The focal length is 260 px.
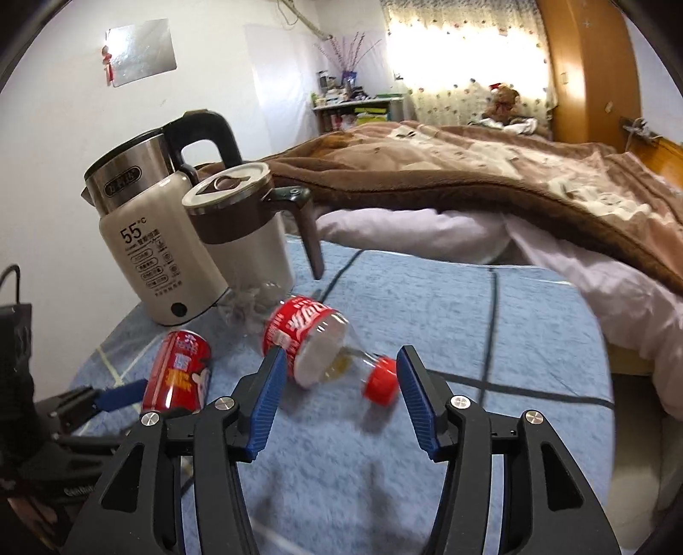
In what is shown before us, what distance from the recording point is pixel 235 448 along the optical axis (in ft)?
0.204

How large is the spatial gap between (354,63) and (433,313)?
2634 millimetres

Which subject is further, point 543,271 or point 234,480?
point 543,271

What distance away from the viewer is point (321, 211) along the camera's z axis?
0.497 metres

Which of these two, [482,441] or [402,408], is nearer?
[482,441]

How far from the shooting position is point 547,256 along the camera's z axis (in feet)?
1.030

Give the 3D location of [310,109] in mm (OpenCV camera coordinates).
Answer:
(-249, -1545, 1887)

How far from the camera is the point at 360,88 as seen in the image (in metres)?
1.875

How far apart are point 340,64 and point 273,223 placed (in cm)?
257.9

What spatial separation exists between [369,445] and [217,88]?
171.4cm

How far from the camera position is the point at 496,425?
0.067 metres

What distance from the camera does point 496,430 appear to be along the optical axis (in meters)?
0.065

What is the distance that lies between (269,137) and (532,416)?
1.926 metres

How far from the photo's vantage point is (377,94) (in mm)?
1937

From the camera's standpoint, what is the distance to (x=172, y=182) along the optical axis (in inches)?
8.42

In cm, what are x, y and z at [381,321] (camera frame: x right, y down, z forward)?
(3.6, 2.9, 22.5)

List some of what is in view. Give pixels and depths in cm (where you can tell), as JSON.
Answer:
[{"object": "brown blanket", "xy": [469, 171]}, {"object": "can", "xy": [182, 372], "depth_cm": 16.8}]

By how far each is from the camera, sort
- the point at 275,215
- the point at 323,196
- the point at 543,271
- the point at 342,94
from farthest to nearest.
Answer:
the point at 342,94
the point at 323,196
the point at 543,271
the point at 275,215
